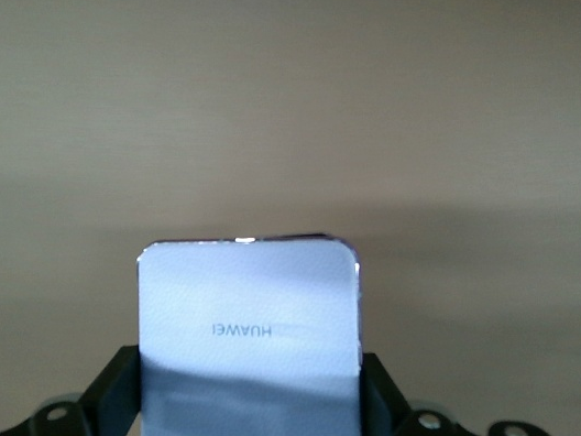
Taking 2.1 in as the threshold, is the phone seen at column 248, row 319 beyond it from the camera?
yes
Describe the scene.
A pale blue Huawei phone with rounded corners sits between two black gripper jaws, with its logo upside down. A shadow falls across the lower part of its textured back. Behind it is a plain grey-beige surface.
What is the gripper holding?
A pale blue Huawei phone.
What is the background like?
It is a plain, smooth grey-beige surface with soft shadows.
